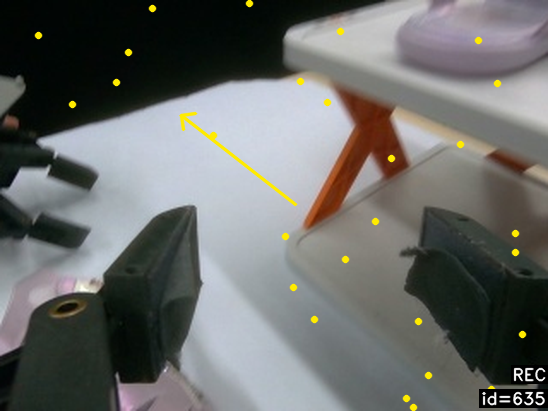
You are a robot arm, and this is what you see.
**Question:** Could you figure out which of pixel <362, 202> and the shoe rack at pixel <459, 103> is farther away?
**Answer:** Pixel <362, 202>

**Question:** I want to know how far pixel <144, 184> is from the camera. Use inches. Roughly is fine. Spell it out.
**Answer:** Fifteen inches

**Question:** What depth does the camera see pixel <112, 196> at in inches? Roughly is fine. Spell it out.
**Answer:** Fifteen inches

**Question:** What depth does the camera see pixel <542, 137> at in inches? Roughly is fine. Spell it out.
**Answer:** Five inches

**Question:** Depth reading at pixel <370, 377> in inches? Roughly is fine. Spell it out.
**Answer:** Nine inches

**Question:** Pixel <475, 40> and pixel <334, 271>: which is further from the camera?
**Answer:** Pixel <334, 271>

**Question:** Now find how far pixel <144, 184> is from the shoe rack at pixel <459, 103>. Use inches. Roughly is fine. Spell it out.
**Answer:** Thirteen inches

